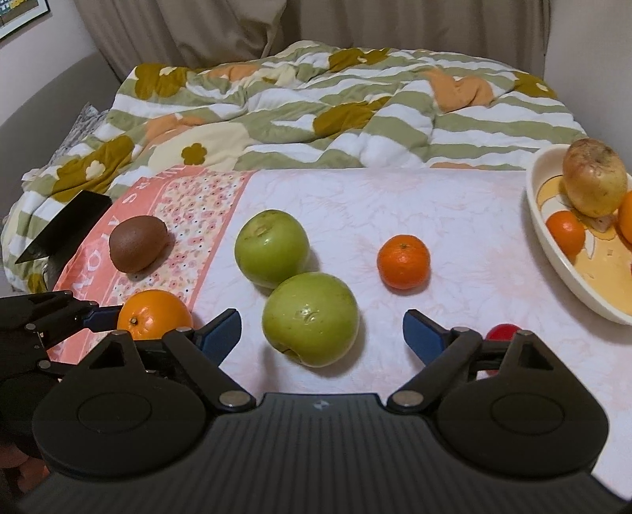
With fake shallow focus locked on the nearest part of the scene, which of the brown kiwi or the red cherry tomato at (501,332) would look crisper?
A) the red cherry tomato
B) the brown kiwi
A)
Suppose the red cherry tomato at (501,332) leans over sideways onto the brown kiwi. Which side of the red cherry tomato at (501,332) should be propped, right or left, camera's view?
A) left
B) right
A)
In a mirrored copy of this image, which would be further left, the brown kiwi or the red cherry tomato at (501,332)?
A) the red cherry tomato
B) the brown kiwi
A)
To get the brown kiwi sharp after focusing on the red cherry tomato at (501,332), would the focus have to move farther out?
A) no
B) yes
B)
